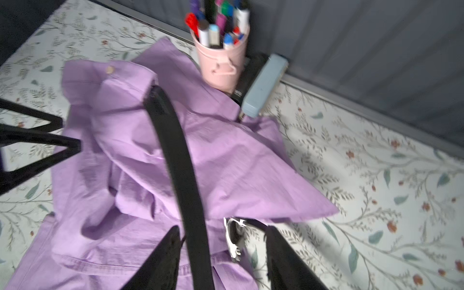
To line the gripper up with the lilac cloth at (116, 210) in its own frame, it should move 17.0 centimetres to the left and 11.4 centimetres down.
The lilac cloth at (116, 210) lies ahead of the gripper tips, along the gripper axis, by 11.8 centimetres.
